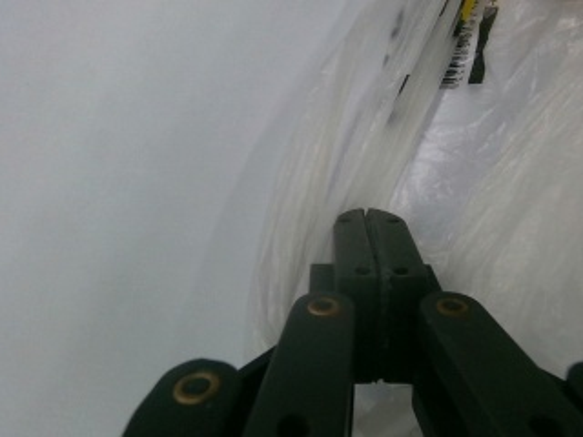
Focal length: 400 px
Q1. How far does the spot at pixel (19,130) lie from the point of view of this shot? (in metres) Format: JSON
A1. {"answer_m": 0.159}

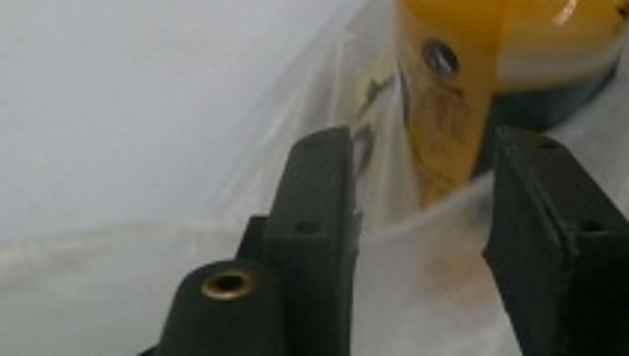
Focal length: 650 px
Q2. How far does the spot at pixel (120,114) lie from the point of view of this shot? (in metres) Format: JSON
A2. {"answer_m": 0.305}

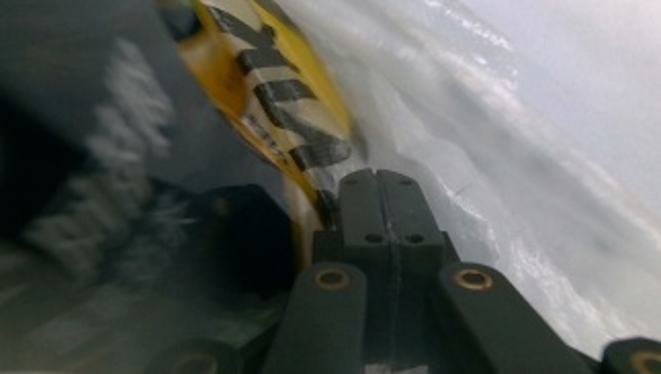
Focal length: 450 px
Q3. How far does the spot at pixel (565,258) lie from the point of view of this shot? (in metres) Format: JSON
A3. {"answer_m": 0.099}

